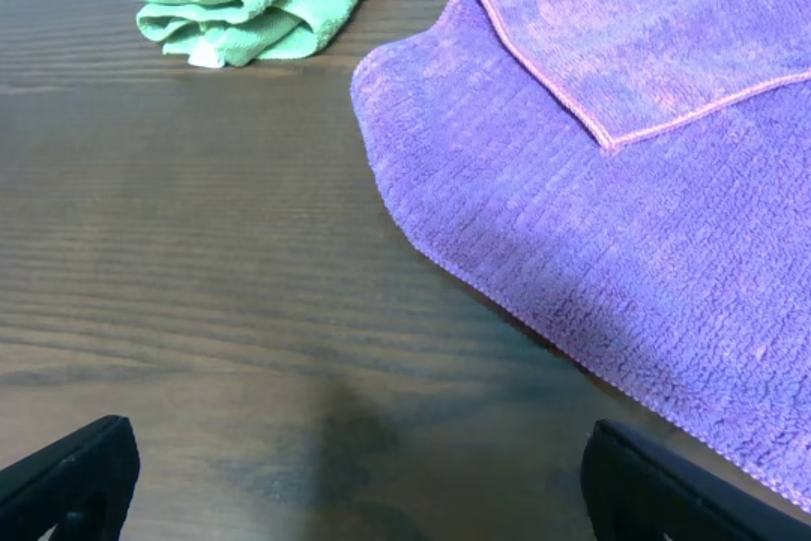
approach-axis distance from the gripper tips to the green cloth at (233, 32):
24.5 cm
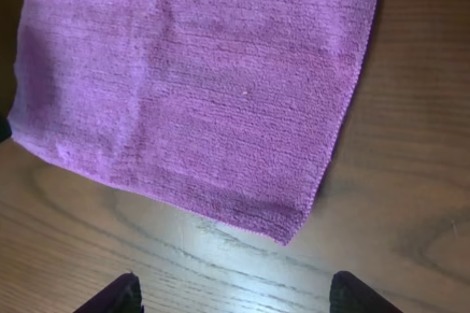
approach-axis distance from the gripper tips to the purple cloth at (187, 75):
19.1 cm
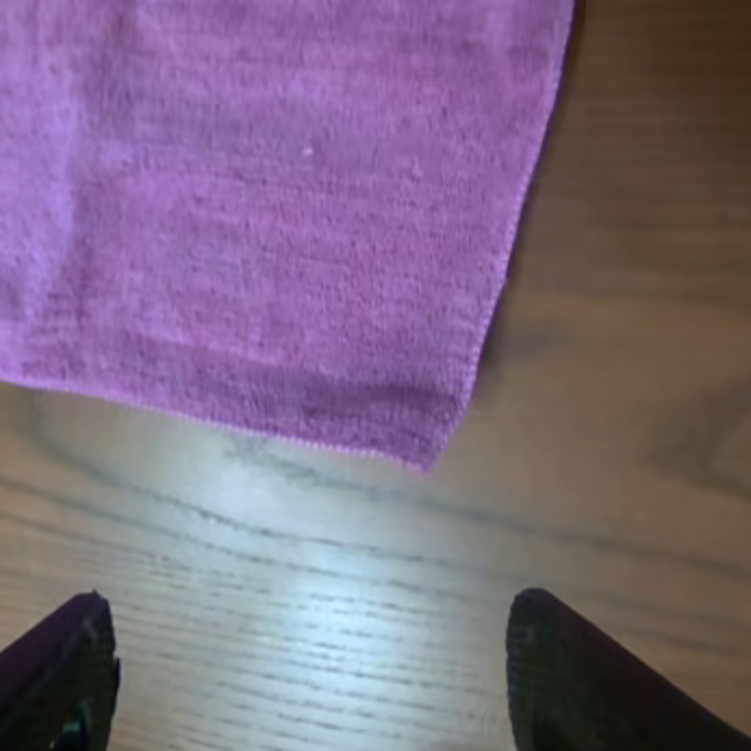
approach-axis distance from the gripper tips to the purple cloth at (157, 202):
17.2 cm
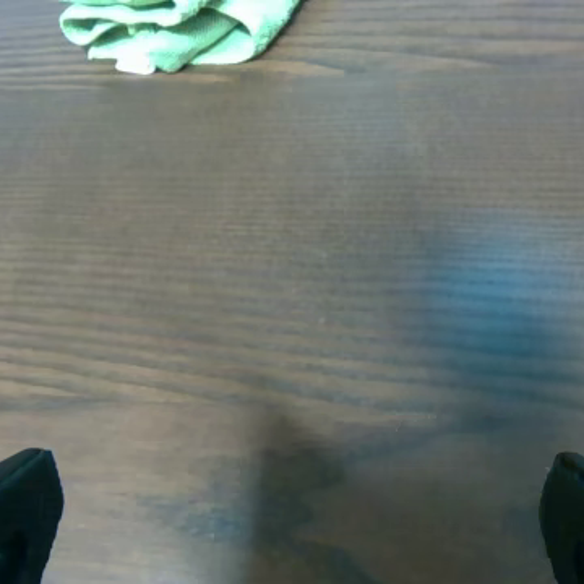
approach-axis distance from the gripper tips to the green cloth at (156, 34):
24.7 cm
